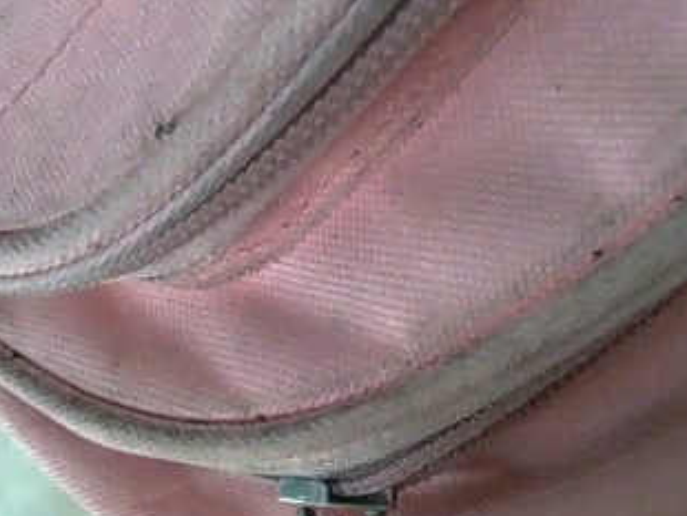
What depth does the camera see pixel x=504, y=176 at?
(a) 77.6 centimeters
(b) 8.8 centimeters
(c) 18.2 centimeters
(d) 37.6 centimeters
b
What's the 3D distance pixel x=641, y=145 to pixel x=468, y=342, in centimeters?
2.5 centimeters.
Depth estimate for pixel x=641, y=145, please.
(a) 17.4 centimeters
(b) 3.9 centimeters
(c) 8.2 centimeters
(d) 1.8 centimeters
c
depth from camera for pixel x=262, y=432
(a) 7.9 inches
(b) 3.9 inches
b
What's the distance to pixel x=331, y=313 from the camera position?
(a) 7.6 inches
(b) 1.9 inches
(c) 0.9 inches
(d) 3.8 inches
d
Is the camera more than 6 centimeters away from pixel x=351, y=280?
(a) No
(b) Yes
b
